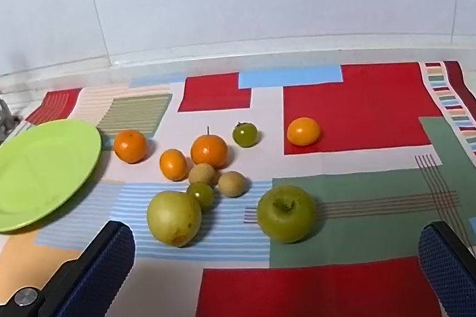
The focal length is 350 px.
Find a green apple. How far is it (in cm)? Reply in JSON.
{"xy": [287, 214], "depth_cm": 26.5}
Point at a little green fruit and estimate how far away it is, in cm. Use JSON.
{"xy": [201, 194], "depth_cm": 31.3}
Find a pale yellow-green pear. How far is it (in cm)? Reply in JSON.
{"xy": [174, 218], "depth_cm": 26.7}
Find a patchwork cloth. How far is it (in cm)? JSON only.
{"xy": [328, 301], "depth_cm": 23.5}
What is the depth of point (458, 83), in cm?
48.4
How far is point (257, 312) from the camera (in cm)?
23.1
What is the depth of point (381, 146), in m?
0.38
